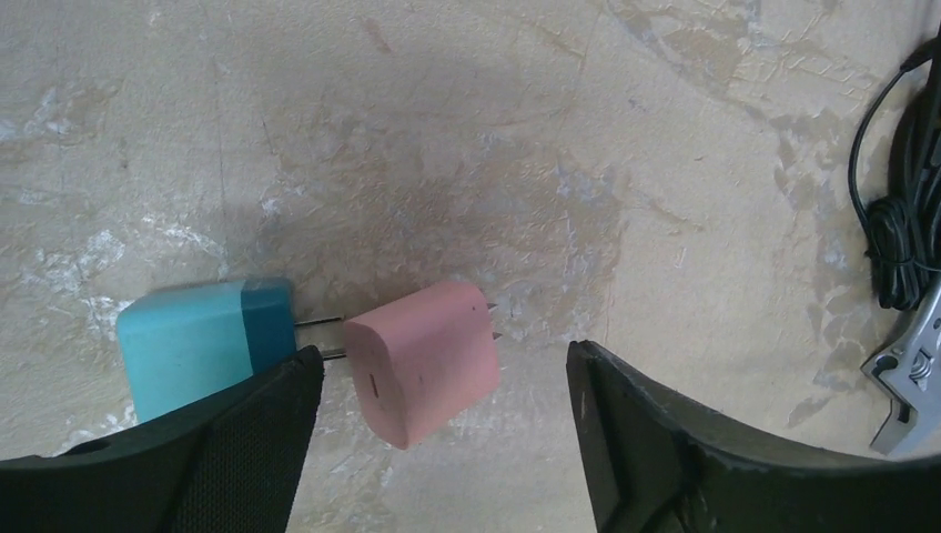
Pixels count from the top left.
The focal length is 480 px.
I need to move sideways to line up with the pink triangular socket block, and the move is 0.01 metres to the left.
